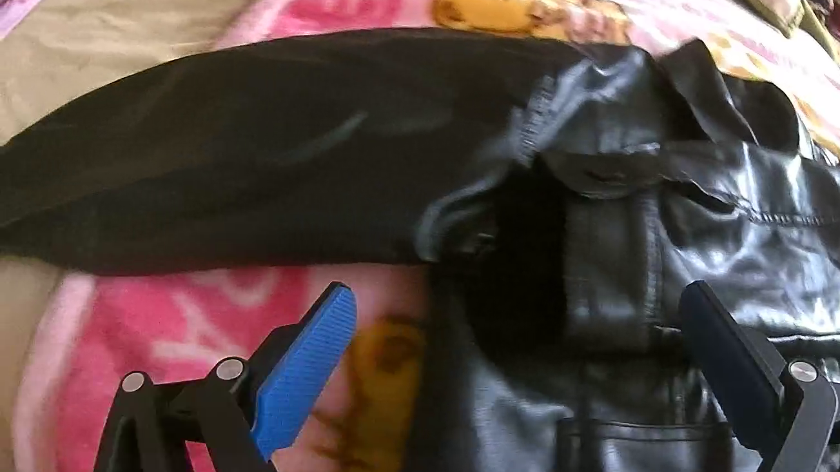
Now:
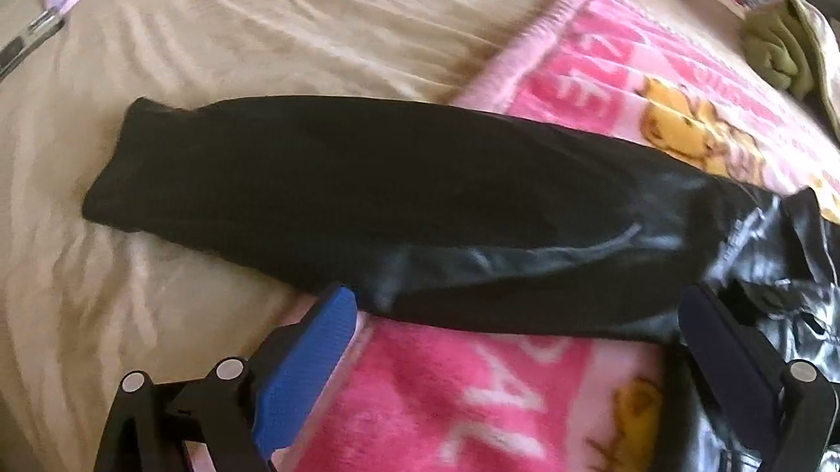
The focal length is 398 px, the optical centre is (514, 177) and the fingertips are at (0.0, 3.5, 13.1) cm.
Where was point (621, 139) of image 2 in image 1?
[392, 28]
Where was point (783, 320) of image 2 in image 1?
[628, 197]
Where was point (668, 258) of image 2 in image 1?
[418, 143]
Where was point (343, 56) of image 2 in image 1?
[127, 50]
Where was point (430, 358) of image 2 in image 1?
[126, 312]
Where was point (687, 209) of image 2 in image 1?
[460, 80]
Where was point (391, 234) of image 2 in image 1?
[107, 191]
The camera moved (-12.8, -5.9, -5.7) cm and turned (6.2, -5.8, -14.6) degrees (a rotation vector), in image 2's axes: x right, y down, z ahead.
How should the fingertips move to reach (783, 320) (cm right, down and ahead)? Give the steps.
Match in image 1: (628, 197)
Lens distortion: too large to triangulate
Estimated depth: about 22.4 cm
Right of the camera: about 19.3 cm
Down from the camera: about 10.2 cm
From the fingertips = (right, down, depth) - fingertips = (19.3, 10.2, 22.4) - (0.0, 3.5, 13.1) = (19.3, 6.7, 9.3) cm
If I closed now, would that point be between the fingertips? no
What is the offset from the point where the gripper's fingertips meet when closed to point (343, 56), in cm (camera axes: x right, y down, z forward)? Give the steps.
Match in image 1: (127, 50)
Lens distortion: too large to triangulate
Estimated depth: about 30.4 cm
Right of the camera: about -14.6 cm
Down from the camera: about -10.3 cm
From the fingertips = (right, down, depth) - fingertips = (-14.6, -10.3, 30.4) - (0.0, 3.5, 13.1) = (-14.6, -13.8, 17.3) cm
If I closed now, would that point be between the fingertips? no
